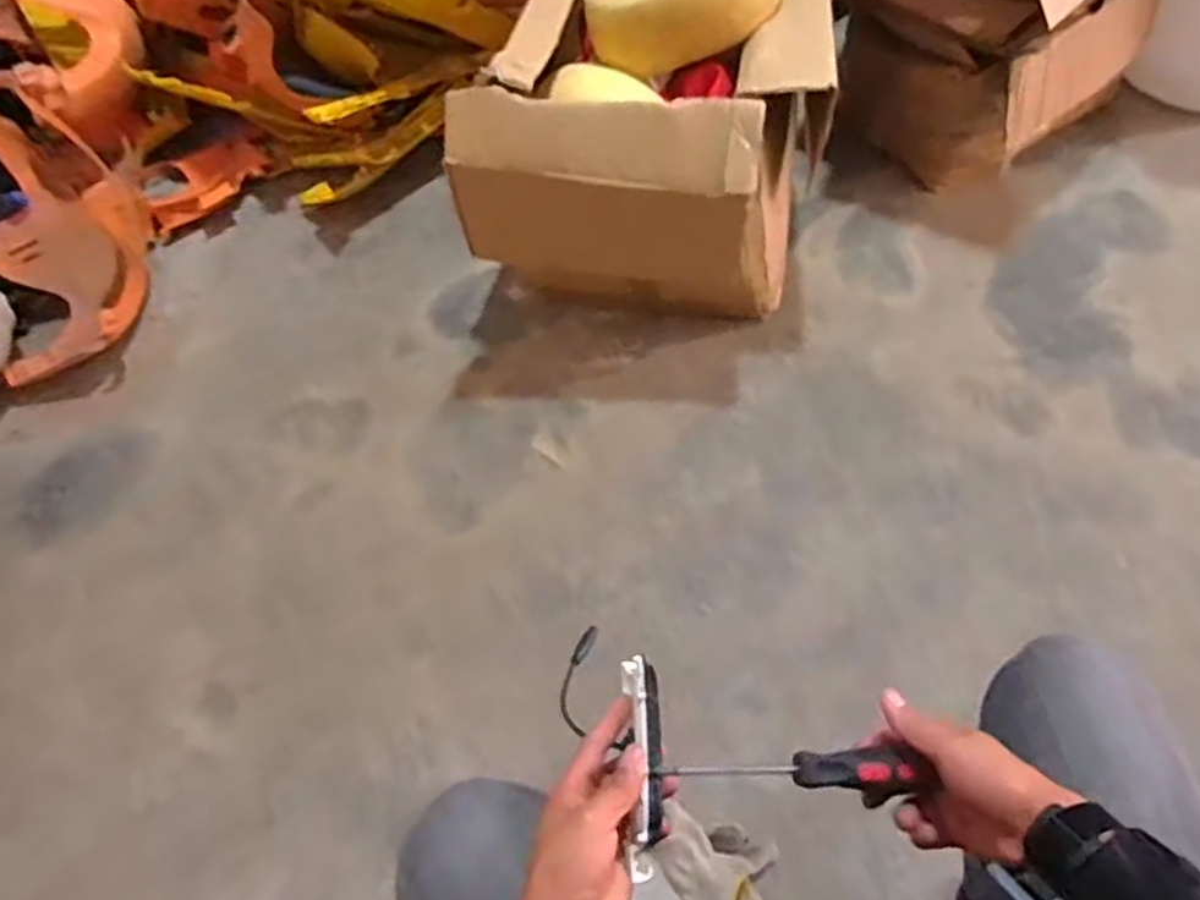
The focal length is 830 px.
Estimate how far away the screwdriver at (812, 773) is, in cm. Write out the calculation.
Edge pixels: (656, 777), (908, 747)
True size across the view ≈ 17.8 cm
Apparent size = √((908 − 656)² + (777 − 747)²) = 254 px
Distance from the camera = focal length × true size / apparent size = 830 × 17.8 / 254 = 58.2 cm
